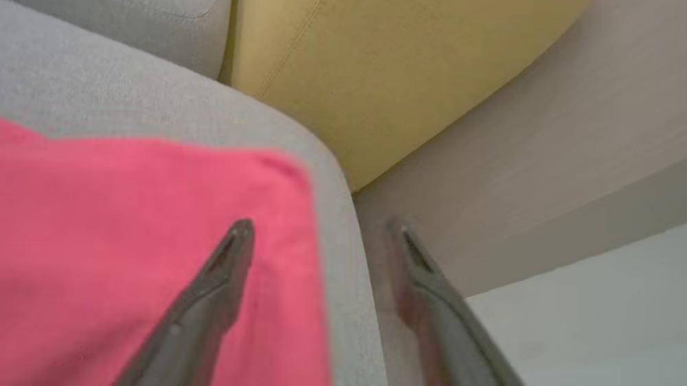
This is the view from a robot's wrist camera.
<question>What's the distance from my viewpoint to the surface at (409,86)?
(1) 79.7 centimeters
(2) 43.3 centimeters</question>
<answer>2</answer>
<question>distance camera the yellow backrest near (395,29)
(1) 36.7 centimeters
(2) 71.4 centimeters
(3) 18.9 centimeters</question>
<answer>1</answer>
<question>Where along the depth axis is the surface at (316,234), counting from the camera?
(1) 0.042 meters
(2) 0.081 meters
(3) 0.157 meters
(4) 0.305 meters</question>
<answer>4</answer>
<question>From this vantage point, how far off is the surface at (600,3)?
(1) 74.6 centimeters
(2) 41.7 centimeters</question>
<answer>2</answer>
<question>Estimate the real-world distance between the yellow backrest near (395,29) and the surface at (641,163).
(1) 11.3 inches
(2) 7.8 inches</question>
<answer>1</answer>
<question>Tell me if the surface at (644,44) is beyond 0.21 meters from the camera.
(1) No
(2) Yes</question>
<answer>2</answer>
